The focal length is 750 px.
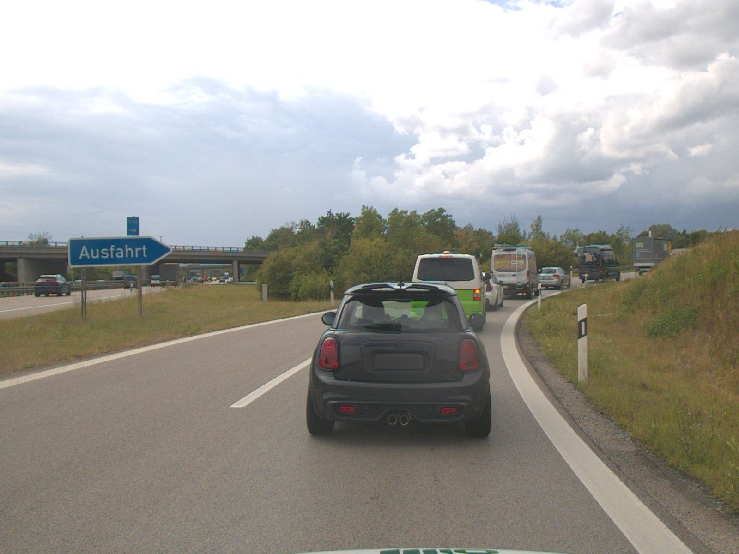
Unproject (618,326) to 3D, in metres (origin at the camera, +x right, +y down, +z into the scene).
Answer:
(7.36, 1.40, 21.75)

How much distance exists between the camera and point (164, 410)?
8.47m

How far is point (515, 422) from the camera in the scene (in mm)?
7650

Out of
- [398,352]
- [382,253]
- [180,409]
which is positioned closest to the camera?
[398,352]

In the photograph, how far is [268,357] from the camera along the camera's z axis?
13530 millimetres

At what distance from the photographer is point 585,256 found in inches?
2293

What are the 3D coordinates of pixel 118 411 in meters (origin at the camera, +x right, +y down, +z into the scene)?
(-2.77, 1.42, 8.38)

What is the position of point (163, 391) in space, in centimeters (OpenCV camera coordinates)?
(-267, 142, 982)

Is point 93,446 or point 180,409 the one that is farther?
point 180,409

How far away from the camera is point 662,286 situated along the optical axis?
81.6ft

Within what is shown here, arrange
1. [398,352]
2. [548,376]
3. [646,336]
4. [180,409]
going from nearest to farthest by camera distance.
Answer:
[398,352]
[180,409]
[548,376]
[646,336]

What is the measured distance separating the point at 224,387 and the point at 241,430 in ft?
9.21

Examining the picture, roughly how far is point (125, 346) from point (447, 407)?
1013 centimetres

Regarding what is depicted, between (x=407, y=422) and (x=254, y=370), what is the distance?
15.5 ft

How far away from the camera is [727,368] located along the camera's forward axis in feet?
42.3

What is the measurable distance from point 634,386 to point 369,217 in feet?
204

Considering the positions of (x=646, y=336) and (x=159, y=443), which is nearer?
(x=159, y=443)

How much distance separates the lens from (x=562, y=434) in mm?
7105

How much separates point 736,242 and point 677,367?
9420 millimetres

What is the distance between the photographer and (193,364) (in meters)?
12.4

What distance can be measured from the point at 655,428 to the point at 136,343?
457 inches

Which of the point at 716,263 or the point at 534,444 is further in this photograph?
the point at 716,263

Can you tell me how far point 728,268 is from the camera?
19979 millimetres
